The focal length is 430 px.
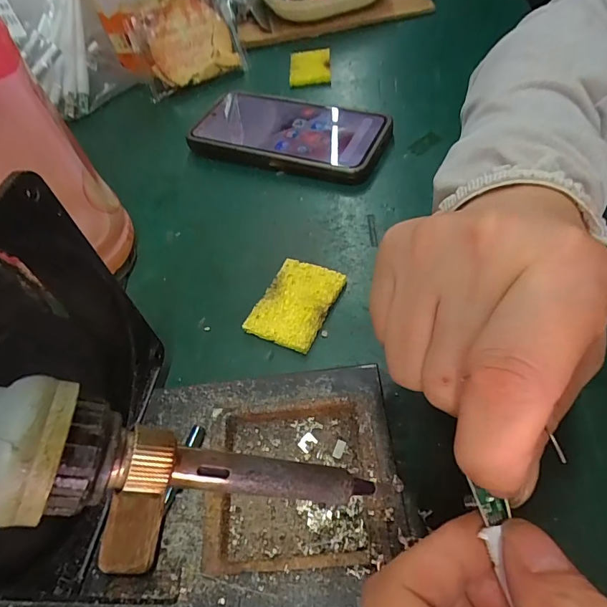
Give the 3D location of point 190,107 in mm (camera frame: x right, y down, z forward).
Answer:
(-108, -187, 408)

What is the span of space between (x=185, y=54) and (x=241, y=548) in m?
0.420

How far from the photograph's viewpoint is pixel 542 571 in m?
0.105

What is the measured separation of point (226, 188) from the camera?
1.067ft

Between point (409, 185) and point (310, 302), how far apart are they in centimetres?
12.6

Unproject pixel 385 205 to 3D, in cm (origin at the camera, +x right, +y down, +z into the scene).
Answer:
(5.7, -6.7, 29.6)

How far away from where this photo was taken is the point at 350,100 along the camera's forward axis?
1.208 ft

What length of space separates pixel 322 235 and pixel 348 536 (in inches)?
7.08

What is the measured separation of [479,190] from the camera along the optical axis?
7.19 inches

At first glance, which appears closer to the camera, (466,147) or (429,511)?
(429,511)

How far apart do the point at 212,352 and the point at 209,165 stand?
0.563 ft

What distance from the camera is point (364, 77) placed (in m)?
0.396

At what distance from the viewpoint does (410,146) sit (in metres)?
0.329

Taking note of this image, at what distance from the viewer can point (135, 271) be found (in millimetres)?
289

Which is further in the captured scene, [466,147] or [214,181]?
[214,181]

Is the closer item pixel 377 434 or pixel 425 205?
pixel 377 434

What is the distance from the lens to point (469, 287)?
0.406 feet

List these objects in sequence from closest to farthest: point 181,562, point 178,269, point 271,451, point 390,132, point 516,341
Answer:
point 516,341
point 181,562
point 271,451
point 178,269
point 390,132

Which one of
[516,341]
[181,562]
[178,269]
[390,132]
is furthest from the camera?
[390,132]

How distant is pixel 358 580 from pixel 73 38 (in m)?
0.491

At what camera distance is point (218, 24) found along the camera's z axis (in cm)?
41.2

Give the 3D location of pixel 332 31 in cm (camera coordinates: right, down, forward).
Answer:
(3.1, -29.0, 45.9)

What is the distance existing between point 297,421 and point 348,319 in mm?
67
